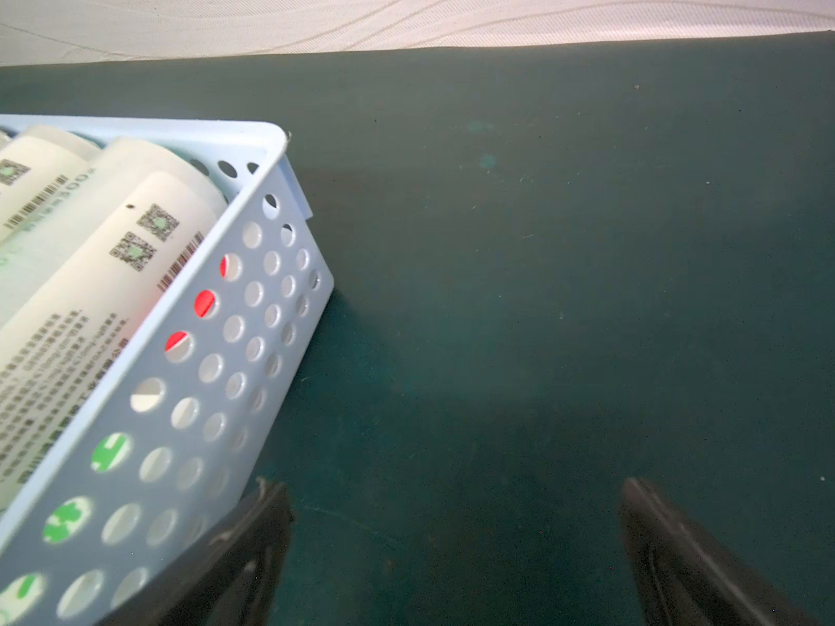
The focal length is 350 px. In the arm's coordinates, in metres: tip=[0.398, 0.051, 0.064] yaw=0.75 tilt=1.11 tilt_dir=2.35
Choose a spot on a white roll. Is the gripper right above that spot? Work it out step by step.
White roll: pixel (72, 336)
Where the gripper would land: (465, 536)
Error right in the image: about -0.132 m
Error up in the image: about 0.048 m
Image right, in the arm's axes = (cos(yaw), sin(yaw)) = (cos(0.75), sin(0.75)) = (0.732, 0.682)
Image up, in the arm's axes = (-sin(yaw), cos(yaw)) = (-0.682, 0.732)
Move = error right * image right + error up * image up = -0.132 * (0.732, 0.682) + 0.048 * (-0.682, 0.732) = (-0.129, -0.055) m
Goal = tip + move = (0.398, 0.051) + (-0.129, -0.055) = (0.269, -0.004) m
Length of the move = sqrt((-0.129)^2 + (-0.055)^2) = 0.140 m
Lined up (within 0.02 m)? 0.140 >= 0.02, so no
